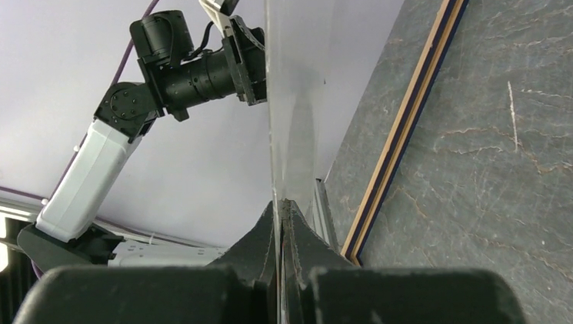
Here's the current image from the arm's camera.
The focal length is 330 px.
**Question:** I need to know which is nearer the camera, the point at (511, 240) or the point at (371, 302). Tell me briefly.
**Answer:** Looks like the point at (371, 302).

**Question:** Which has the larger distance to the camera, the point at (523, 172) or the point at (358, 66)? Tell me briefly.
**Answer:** The point at (358, 66), by depth.

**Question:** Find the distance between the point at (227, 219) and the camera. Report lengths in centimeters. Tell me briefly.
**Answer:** About 86.5 centimeters from the camera.

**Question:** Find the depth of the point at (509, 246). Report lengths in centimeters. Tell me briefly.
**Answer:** Depth: 24.6 centimeters.

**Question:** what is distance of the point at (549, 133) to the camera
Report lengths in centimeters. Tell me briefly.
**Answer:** Somewhere near 23.9 centimeters.

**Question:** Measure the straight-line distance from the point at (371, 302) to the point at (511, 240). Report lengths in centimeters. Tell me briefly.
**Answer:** About 27.1 centimeters, straight-line.

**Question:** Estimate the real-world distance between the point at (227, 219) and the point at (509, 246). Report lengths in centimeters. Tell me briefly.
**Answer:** Approximately 70.3 centimeters.

